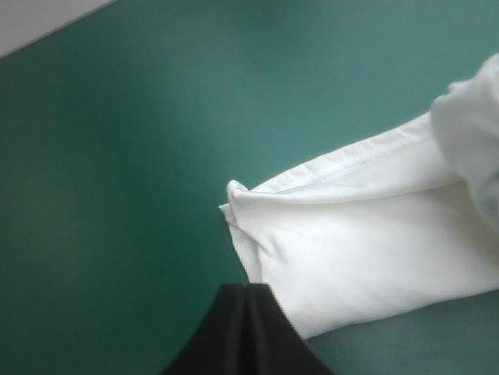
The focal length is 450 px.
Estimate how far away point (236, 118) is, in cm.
42.5
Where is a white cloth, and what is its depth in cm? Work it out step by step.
Location: (368, 232)
Endpoints: (347, 146), (404, 311)
Size in the image = √((404 - 347)² + (311 - 146)²) = 175 px
Physical size ≈ 14.6 cm
Depth = focal length × physical size / size in the image = 450 × 14.6 / 175 = 37.5 cm
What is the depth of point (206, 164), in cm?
41.9
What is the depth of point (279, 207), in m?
0.393
